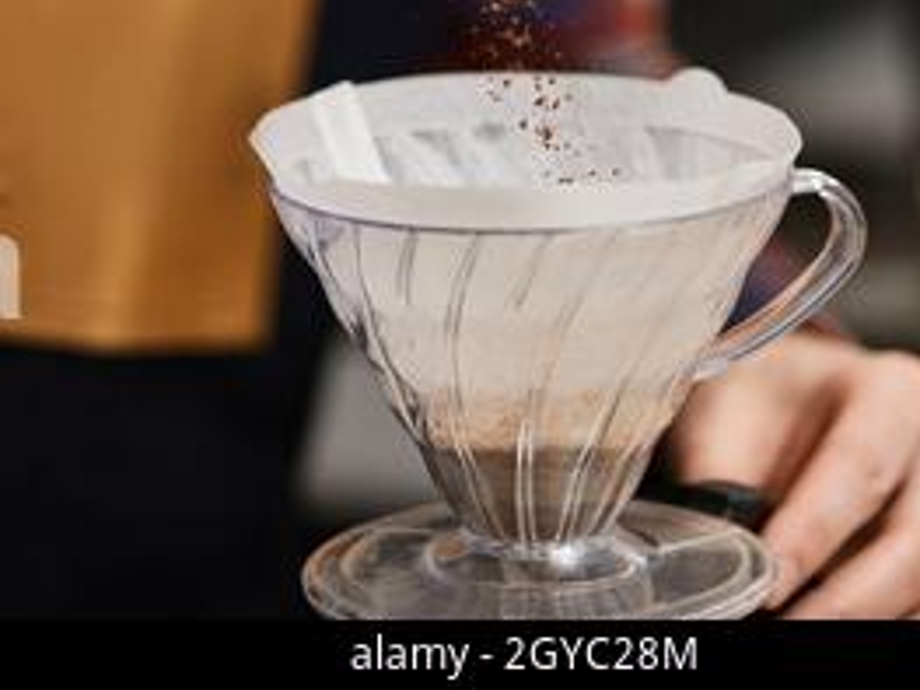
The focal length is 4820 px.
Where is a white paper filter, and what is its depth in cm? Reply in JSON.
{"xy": [526, 148], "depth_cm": 103.5}
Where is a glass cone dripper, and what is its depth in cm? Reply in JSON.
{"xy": [550, 299], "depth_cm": 98.7}
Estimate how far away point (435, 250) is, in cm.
98.3
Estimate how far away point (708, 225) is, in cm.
99.5
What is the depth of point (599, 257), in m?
0.984
